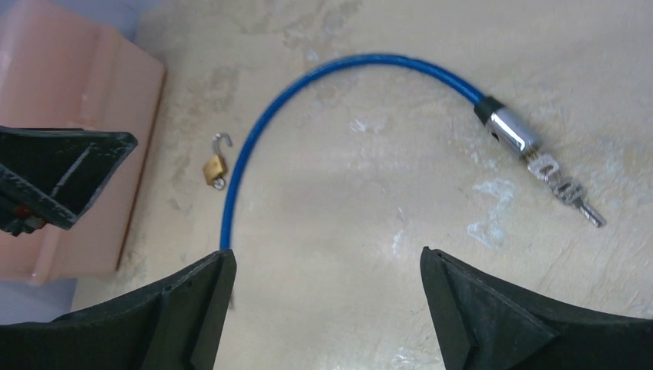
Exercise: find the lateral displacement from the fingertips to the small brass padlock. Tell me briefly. Roughly 0.168 m left.
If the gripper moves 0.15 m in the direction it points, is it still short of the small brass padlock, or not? Yep.
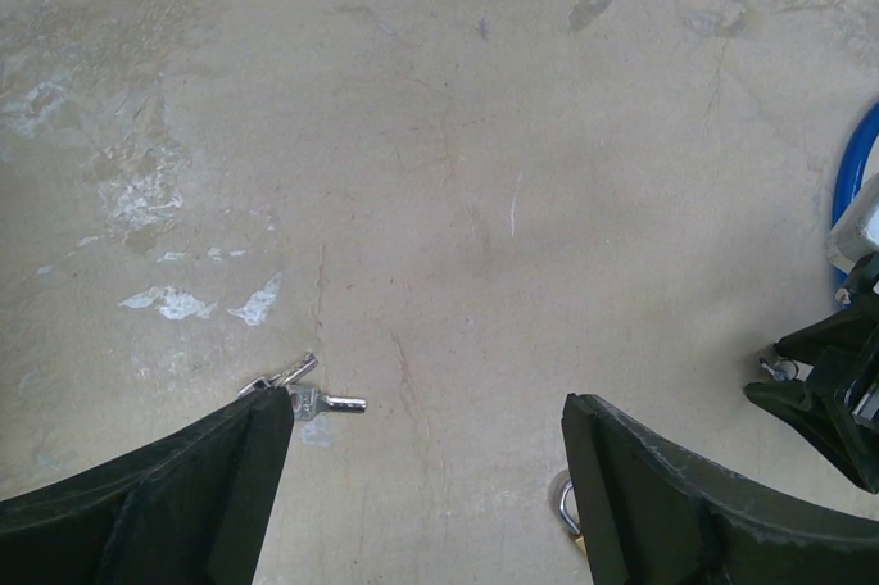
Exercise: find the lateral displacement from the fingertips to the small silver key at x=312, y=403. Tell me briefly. Roughly 0.064 m left.
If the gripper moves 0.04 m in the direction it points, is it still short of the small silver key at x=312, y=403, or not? Yep.
